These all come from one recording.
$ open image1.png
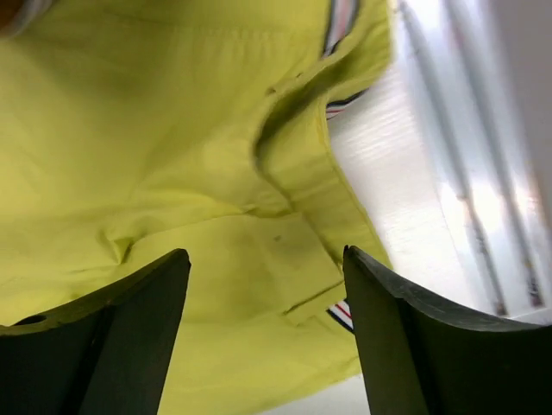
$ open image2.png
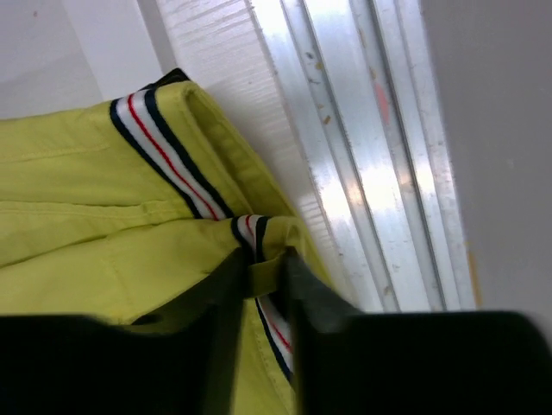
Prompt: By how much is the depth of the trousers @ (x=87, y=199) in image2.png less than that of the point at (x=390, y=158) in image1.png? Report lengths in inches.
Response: 4 in

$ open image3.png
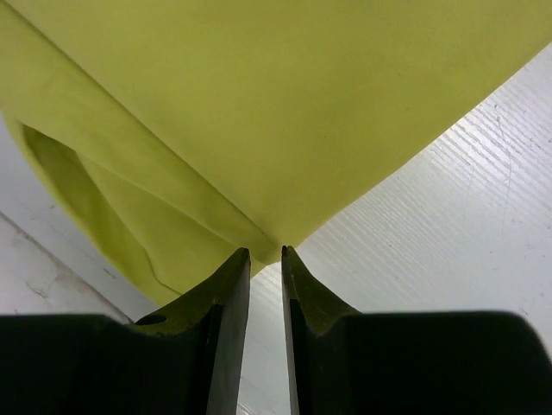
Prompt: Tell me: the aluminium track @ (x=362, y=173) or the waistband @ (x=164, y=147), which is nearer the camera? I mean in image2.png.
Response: the waistband

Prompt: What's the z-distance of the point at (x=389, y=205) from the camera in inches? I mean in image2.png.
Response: about 7 in

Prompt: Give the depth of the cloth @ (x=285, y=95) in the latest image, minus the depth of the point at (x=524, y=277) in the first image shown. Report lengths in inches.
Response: -4 in

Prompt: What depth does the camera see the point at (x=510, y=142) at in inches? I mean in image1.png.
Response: about 10 in

